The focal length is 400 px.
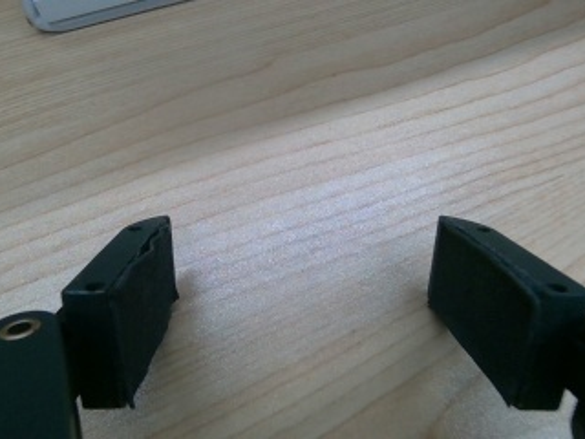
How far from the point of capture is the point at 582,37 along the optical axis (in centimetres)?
16.7

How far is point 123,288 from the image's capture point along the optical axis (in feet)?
0.21

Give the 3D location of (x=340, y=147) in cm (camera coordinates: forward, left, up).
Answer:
(13.2, -1.6, 2.4)

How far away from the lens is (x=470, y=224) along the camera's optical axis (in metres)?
0.09

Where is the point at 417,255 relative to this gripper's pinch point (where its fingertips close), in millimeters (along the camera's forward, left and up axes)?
(1, -34, -2)

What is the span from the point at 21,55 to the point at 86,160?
0.207 feet

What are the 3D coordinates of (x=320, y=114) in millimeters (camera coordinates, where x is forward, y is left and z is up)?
(139, -10, 36)

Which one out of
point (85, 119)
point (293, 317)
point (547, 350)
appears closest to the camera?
point (547, 350)

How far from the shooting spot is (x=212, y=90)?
0.14 meters

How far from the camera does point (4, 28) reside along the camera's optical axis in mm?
153

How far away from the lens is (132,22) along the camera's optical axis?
15.9 centimetres

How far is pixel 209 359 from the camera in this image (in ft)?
0.32

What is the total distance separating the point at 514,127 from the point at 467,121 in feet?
0.05

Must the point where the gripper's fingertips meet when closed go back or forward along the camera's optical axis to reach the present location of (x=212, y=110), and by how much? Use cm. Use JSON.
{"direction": "forward", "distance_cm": 2.3}

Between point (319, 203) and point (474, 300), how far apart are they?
0.05 m

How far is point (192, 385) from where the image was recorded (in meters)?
0.09

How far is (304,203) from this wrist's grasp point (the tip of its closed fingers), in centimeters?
1.4

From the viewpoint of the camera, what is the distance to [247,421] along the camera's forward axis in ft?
0.30

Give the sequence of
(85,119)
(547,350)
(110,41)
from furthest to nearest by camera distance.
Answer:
1. (110,41)
2. (85,119)
3. (547,350)

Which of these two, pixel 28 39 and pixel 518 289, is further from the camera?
pixel 28 39

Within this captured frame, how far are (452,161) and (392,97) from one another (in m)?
0.03

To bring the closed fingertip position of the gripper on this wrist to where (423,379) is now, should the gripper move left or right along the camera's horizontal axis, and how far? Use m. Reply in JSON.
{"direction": "right", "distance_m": 0.030}

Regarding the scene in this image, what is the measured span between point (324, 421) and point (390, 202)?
6.4cm

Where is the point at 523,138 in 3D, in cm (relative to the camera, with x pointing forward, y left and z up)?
(13.9, -7.7, 2.7)

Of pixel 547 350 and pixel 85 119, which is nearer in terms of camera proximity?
pixel 547 350

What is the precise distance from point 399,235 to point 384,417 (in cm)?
4.9

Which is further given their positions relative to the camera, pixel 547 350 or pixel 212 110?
pixel 212 110
